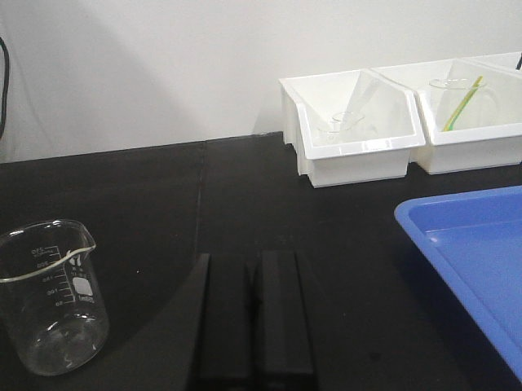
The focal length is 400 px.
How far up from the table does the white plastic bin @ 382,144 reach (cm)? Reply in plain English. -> In this pose, the height of the white plastic bin @ 382,144 is 10.6 cm.
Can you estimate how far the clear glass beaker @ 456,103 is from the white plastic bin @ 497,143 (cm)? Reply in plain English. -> The straight-line distance between the white plastic bin @ 497,143 and the clear glass beaker @ 456,103 is 8.8 cm.
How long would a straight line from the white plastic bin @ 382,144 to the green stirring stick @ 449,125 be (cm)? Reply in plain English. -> The distance from the white plastic bin @ 382,144 to the green stirring stick @ 449,125 is 16.3 cm.
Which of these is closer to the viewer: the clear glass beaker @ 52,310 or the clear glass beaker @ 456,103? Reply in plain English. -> Comparing the clear glass beaker @ 52,310 with the clear glass beaker @ 456,103, the nearer to the camera is the clear glass beaker @ 52,310.
